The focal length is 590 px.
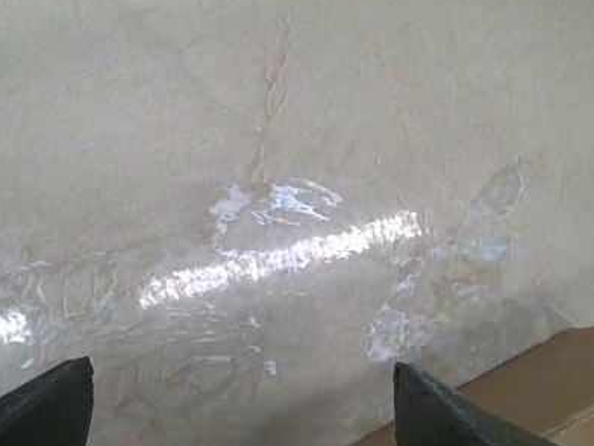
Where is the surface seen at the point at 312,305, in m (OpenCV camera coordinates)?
(0.005, 0.028, 0.199)

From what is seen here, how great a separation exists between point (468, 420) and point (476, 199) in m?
0.135

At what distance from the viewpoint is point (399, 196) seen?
0.705 ft

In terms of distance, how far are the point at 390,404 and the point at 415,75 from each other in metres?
0.120

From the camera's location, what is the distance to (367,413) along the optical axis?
7.74 inches

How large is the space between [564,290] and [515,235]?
28 mm

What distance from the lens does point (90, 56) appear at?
19.6 centimetres

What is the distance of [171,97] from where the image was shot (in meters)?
0.200

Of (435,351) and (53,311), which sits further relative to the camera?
(435,351)

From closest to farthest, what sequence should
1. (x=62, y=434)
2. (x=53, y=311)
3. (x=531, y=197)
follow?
(x=62, y=434) < (x=53, y=311) < (x=531, y=197)

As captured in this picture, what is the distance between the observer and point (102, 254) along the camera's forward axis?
0.185 meters

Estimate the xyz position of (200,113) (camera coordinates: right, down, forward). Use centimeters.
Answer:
(-3.3, -3.7, 20.2)

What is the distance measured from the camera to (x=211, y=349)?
18.8 centimetres

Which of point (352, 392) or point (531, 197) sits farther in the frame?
point (531, 197)

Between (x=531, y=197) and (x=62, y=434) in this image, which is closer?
(x=62, y=434)

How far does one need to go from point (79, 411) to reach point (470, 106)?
175 millimetres

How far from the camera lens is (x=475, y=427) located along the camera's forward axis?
98 mm

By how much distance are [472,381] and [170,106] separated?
14.1cm

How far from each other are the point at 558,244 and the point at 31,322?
190mm

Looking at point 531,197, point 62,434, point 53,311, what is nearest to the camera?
point 62,434

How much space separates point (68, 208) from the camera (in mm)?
185

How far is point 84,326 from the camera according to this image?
17.9cm

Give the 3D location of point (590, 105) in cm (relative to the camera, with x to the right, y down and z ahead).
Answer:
(11.7, -4.6, 24.4)
